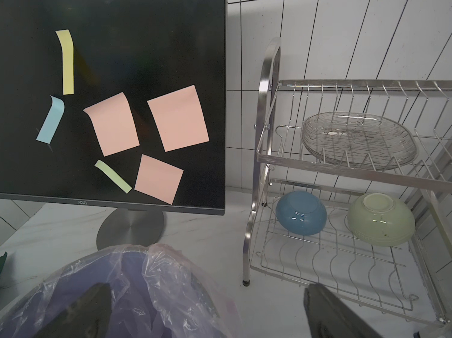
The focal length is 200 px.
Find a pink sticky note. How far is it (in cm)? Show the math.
Position in the image: (177, 112)
Edges: (157, 127), (202, 112)
Span in the image = √((202 − 157)² + (127 − 112)²) = 47 px
Physical span ≈ 7.7 cm
Distance = focal length × physical span ÷ span in the image = 200 × 7.7 ÷ 47 = 32.8 cm
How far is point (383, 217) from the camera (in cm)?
40.9
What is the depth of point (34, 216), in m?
0.706
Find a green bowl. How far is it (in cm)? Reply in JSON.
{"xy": [380, 219], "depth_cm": 41.0}
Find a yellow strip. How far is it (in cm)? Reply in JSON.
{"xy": [100, 165], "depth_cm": 37.9}
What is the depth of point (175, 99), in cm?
29.9
